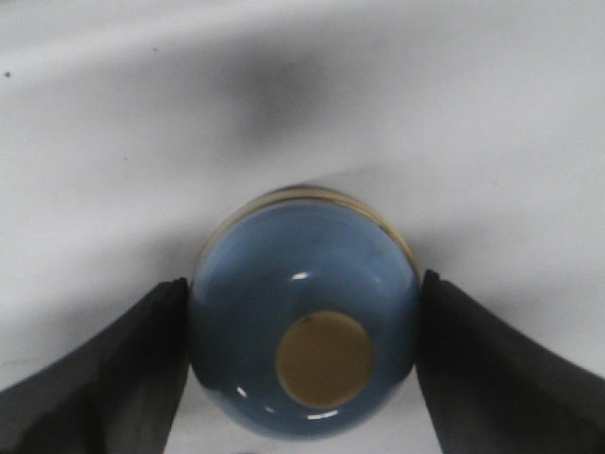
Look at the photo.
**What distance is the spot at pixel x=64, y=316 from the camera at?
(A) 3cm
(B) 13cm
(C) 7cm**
B

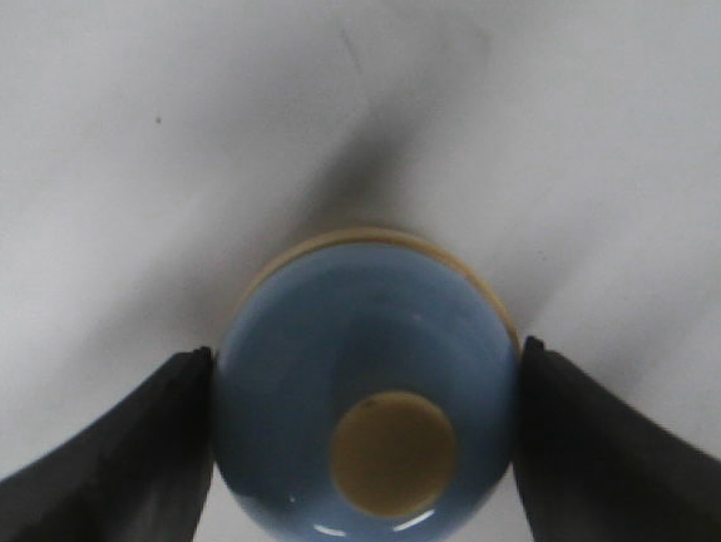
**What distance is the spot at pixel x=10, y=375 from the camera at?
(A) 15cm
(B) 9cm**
A

